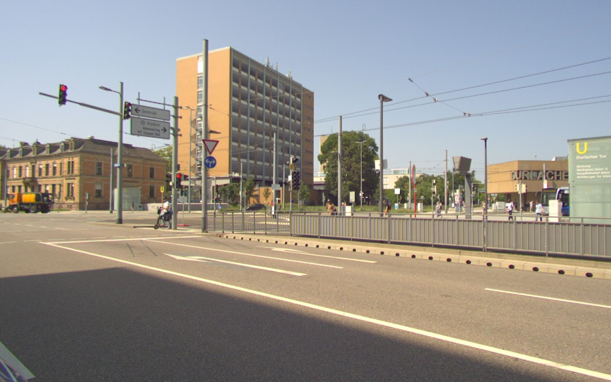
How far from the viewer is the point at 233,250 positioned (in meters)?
11.8

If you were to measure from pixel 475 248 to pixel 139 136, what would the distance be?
53.4 ft

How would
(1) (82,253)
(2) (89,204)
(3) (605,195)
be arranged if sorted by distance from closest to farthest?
(1) (82,253), (3) (605,195), (2) (89,204)

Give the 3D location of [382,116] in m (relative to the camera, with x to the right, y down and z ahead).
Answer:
(2.49, -2.33, 12.23)

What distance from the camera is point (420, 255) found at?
1040 cm

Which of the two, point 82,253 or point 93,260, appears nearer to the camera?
point 93,260

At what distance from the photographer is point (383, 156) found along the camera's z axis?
12.3 m

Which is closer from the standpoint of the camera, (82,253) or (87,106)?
(82,253)

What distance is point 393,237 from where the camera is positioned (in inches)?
461

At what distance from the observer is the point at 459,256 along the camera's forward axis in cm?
1001

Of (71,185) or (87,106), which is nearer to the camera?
(87,106)

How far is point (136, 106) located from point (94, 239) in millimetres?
7286

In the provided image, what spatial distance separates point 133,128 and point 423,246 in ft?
49.6

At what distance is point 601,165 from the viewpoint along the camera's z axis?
16875mm

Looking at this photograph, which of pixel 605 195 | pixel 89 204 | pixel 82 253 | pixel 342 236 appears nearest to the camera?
pixel 82 253

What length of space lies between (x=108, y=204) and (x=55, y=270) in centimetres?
7910

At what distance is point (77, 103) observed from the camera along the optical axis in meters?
17.6

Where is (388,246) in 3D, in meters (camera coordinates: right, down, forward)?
(2.54, 1.64, 11.66)

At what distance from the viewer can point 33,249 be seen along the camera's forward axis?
11.5 m

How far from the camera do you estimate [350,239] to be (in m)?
13.2

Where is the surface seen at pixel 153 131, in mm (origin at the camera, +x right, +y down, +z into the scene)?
(-7724, -2921, 19916)

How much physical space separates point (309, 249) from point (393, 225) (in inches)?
111

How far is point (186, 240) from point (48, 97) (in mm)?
8623
